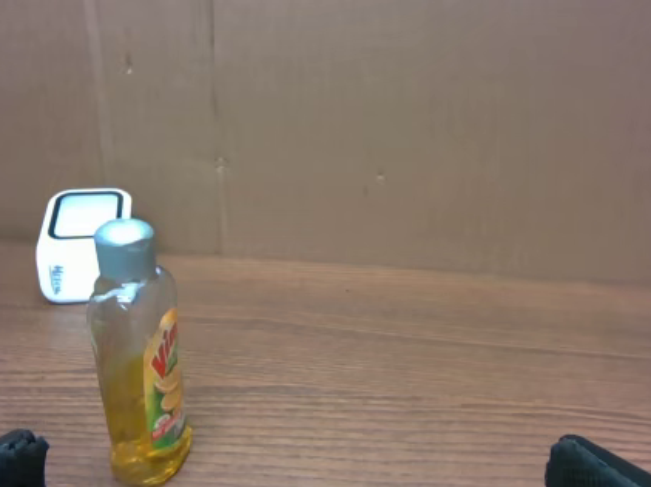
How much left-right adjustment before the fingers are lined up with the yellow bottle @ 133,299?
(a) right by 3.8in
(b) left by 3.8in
b
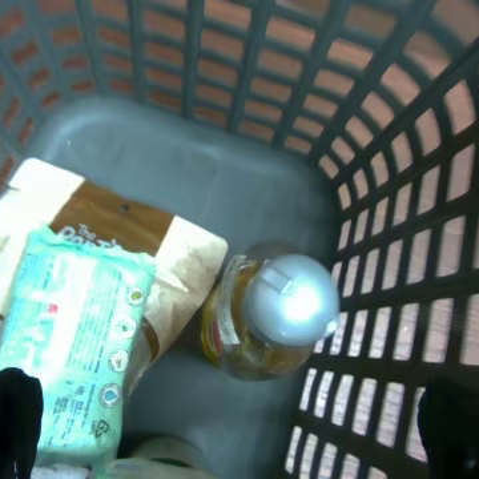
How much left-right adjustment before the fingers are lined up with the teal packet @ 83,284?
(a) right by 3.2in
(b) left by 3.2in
b
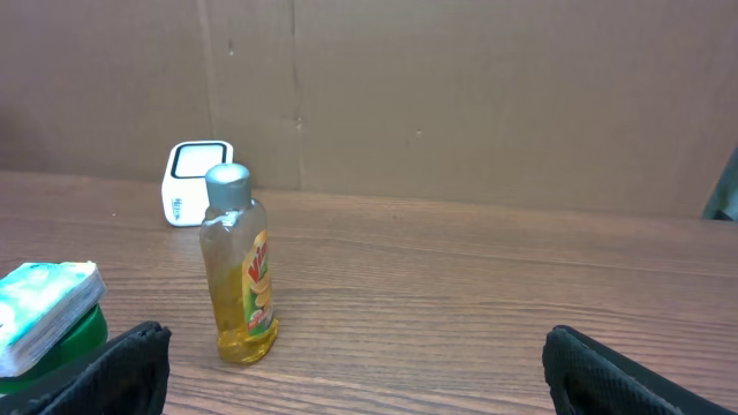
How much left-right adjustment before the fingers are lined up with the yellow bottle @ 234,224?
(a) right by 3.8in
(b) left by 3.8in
b
